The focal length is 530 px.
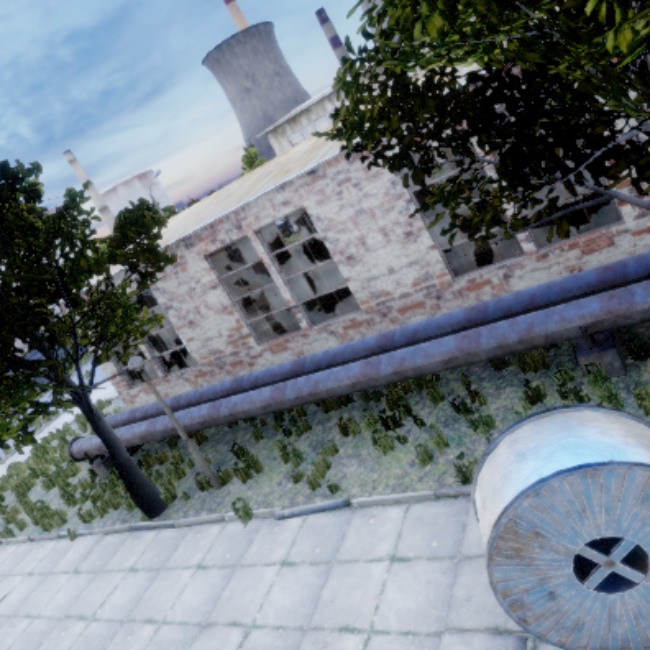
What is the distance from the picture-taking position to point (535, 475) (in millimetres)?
4792

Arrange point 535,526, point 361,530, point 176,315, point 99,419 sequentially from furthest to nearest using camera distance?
point 176,315 → point 99,419 → point 361,530 → point 535,526

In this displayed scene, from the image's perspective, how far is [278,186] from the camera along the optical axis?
12.8 meters

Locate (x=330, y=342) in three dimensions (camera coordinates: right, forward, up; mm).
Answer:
(152, 14631, -396)

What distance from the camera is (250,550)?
9558 mm

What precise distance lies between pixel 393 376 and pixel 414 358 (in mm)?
590

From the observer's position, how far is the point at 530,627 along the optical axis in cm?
529

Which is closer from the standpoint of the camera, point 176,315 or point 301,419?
point 301,419

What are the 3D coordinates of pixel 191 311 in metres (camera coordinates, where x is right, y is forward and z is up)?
(-4.10, 16.07, 0.50)

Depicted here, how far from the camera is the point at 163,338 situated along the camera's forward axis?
2143 cm

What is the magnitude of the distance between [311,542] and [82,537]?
23.8 ft

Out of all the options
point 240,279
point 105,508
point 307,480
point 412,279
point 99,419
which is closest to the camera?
point 307,480

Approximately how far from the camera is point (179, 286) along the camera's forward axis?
15741 mm

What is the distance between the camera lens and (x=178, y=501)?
41.0ft

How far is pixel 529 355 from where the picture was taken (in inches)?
375

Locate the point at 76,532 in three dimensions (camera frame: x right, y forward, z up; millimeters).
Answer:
(-6087, 13496, -4972)

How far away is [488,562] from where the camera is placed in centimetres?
503

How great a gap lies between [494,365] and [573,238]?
10.8ft

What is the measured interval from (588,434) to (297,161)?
1124 centimetres

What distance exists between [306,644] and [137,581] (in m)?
4.67

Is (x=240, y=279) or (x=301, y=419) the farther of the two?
(x=240, y=279)

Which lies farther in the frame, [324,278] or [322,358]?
[324,278]

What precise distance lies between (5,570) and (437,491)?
471 inches
